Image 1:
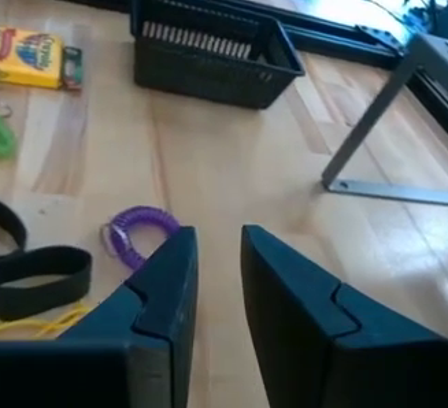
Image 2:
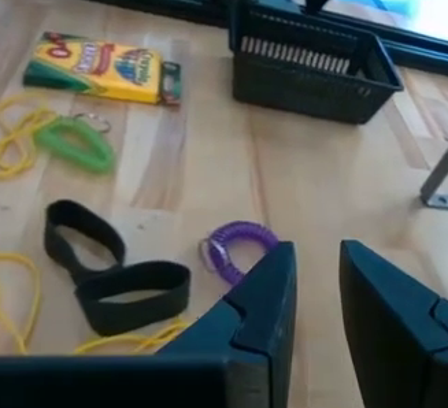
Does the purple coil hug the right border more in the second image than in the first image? Yes.
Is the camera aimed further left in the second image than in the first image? Yes.
